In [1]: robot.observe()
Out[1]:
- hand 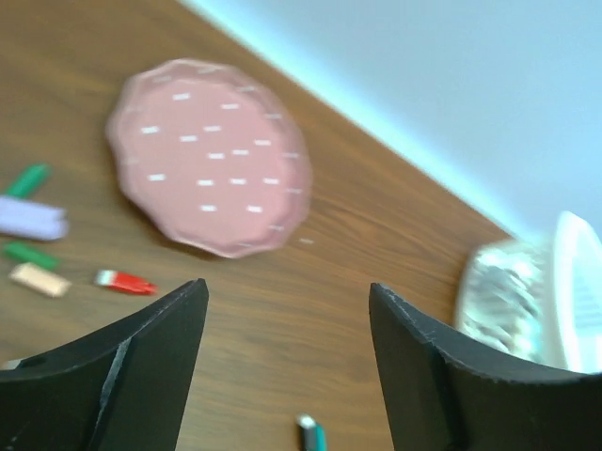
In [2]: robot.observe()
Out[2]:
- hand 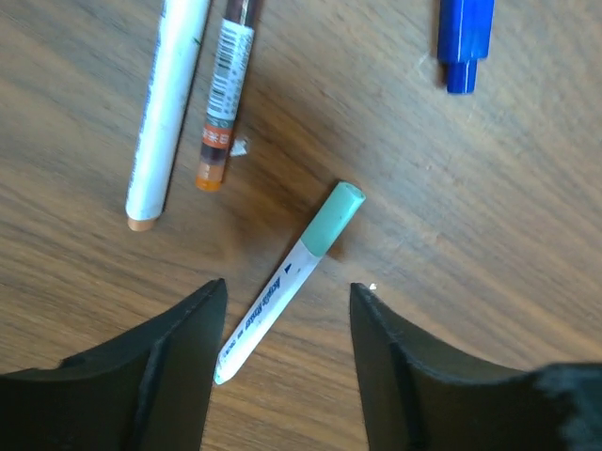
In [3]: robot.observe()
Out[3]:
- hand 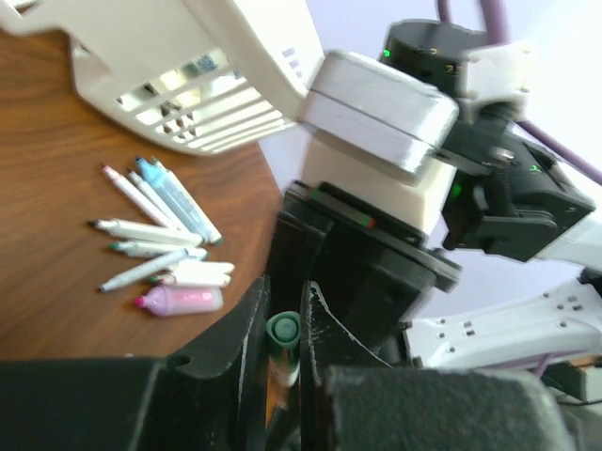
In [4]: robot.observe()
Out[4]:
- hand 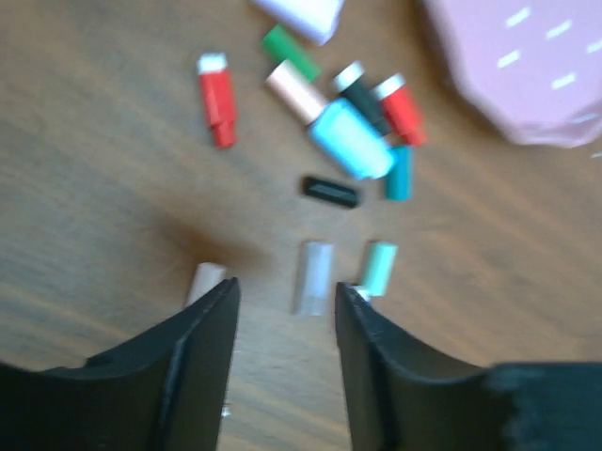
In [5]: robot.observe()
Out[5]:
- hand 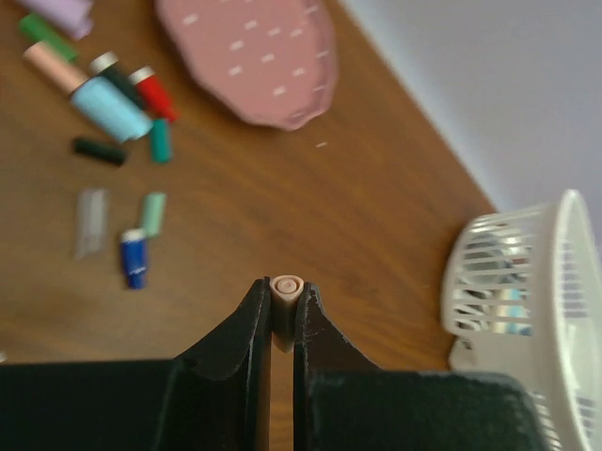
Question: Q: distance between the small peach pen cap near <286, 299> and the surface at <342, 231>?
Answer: 29.0 centimetres

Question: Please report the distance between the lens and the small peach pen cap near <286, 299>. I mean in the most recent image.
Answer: 12.8 centimetres

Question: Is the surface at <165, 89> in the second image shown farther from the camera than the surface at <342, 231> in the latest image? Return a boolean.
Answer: false

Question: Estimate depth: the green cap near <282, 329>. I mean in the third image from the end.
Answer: 11.4 centimetres

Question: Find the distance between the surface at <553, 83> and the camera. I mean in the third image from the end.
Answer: 53.2 centimetres

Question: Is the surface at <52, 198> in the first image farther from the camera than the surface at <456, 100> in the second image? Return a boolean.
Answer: true

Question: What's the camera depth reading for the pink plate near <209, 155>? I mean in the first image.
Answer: 35.4 centimetres

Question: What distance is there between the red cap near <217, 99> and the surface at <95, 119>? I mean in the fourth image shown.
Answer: 5.4 centimetres

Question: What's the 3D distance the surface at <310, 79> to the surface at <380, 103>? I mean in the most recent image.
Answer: 14.9 centimetres

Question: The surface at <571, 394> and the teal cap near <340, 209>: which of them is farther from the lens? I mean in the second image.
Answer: the teal cap near <340, 209>

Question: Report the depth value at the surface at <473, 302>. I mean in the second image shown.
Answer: 17.8 centimetres

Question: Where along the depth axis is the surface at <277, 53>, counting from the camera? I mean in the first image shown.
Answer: 46.2 centimetres

